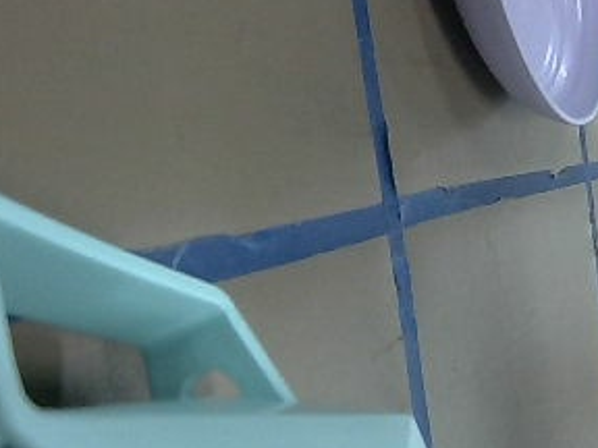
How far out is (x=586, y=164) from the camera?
508mm

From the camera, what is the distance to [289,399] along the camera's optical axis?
0.21 metres

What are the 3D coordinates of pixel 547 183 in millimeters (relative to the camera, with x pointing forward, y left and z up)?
(446, -117, 19)

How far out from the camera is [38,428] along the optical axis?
0.10 meters

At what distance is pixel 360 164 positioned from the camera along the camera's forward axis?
28.9 cm

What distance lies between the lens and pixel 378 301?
11.39 inches

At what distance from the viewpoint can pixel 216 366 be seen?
0.20 m

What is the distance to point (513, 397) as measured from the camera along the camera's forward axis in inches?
14.93

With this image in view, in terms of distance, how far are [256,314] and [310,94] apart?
68mm

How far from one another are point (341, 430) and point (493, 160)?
0.25m

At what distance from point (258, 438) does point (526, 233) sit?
29.8cm

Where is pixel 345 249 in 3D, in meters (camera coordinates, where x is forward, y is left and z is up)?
(0.276, -0.014, -0.008)

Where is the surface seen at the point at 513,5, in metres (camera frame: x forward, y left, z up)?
(0.415, -0.093, 0.095)

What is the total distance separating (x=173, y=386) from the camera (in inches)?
7.44

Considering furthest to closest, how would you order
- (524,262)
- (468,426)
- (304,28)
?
(524,262), (468,426), (304,28)

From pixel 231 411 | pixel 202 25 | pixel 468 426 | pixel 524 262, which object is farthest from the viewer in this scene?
pixel 524 262

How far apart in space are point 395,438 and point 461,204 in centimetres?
19.6

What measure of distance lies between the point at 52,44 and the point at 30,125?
0.058 feet

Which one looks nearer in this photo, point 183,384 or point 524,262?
point 183,384

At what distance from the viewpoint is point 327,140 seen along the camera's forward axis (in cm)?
27.4

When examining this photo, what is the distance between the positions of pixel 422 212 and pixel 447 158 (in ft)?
0.11

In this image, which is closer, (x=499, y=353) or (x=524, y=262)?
(x=499, y=353)

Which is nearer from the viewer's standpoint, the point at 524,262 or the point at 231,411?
the point at 231,411
